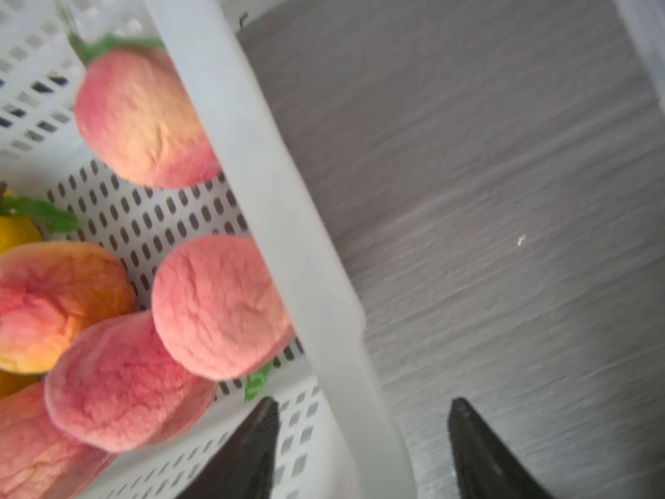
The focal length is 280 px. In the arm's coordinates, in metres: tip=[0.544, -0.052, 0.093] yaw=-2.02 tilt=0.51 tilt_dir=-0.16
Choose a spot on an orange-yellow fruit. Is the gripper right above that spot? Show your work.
Orange-yellow fruit: at (57, 286)
Spot straight below the gripper: (391, 347)
Gap right in the image: about -0.171 m
Gap up in the image: about 0.033 m
Image right, in the arm's axes = (cos(yaw), sin(yaw)) = (cos(-2.02), sin(-2.02)) = (-0.434, -0.901)
Image up, in the arm's axes = (-sin(yaw), cos(yaw)) = (0.901, -0.434)
Move = gap right * image right + gap up * image up = -0.171 * (-0.434, -0.901) + 0.033 * (0.901, -0.434) = (0.104, 0.140) m
Target = tip + move = (0.544, -0.052) + (0.104, 0.140) = (0.648, 0.088) m
Distance to move = sqrt(0.104^2 + 0.140^2) = 0.174 m
Lined up (within 0.02 m)? 0.174 >= 0.02, so no
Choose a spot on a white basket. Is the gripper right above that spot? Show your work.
White basket: at (124, 222)
Spot straight below the gripper: (391, 347)
Gap right in the image: about -0.177 m
Gap up in the image: about 0.069 m
Image right, in the arm's axes = (cos(yaw), sin(yaw)) = (cos(-2.02), sin(-2.02)) = (-0.434, -0.901)
Image up, in the arm's axes = (-sin(yaw), cos(yaw)) = (0.901, -0.434)
Move = gap right * image right + gap up * image up = -0.177 * (-0.434, -0.901) + 0.069 * (0.901, -0.434) = (0.139, 0.130) m
Target = tip + move = (0.544, -0.052) + (0.139, 0.130) = (0.683, 0.078) m
Distance to move = sqrt(0.139^2 + 0.130^2) = 0.190 m
Lined up (within 0.02 m)? 0.190 >= 0.02, so no
